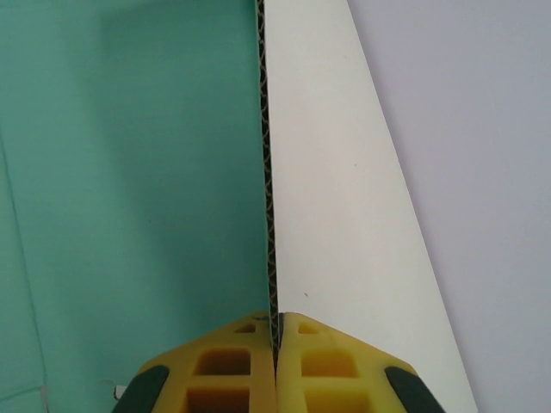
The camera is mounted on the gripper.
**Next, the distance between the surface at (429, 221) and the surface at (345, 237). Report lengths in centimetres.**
20.0

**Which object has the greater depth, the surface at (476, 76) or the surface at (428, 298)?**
surface at (428, 298)

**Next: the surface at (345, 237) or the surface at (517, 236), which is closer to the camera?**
surface at (345, 237)

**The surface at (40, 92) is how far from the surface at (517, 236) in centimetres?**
48.3

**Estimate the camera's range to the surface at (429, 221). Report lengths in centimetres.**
47.2

